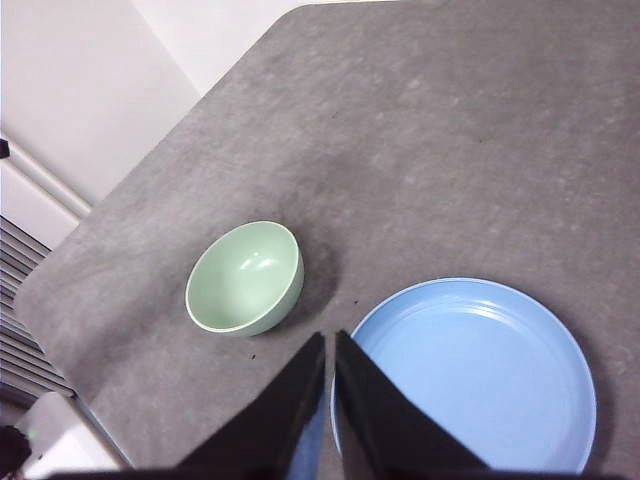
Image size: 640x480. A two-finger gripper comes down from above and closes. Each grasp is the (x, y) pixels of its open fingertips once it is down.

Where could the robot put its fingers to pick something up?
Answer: [[271, 266], [302, 235]]

